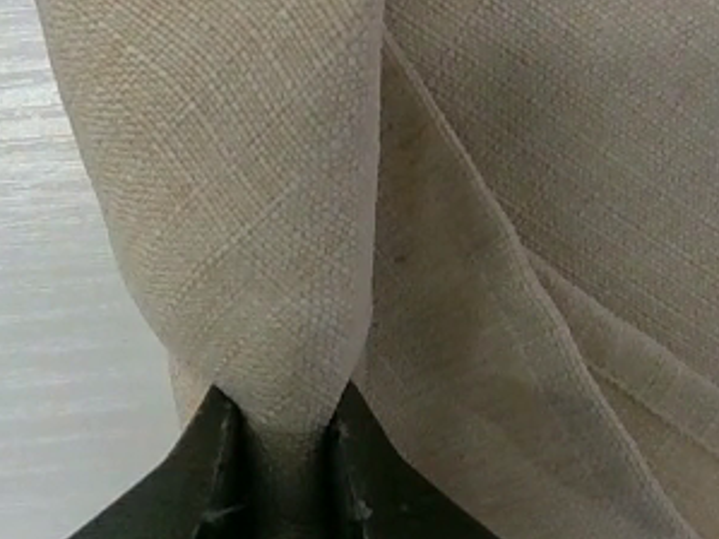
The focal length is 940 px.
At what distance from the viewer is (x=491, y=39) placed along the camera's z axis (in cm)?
13.8

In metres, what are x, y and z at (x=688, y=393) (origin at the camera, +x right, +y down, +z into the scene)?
(0.055, 0.021, 0.161)

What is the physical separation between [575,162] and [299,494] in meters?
0.066

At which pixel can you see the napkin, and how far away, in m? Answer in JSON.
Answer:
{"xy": [686, 44], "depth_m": 0.142}

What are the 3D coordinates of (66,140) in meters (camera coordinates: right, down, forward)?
(-0.044, -0.019, 0.138)

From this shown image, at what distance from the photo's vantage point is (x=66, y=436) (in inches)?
6.20

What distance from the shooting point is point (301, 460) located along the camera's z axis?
0.403 feet

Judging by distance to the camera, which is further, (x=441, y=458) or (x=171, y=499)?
(x=441, y=458)

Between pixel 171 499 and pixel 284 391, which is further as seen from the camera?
pixel 284 391

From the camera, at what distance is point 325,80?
10.8 centimetres

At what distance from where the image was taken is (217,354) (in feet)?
0.397

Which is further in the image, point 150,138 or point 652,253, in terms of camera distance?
point 652,253

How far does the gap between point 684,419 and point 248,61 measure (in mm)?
99

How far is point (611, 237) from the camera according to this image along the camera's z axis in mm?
153

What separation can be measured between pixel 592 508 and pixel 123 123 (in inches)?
4.00

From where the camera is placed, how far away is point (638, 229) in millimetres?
153

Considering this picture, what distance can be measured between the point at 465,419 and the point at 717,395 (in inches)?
1.74

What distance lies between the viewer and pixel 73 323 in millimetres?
149
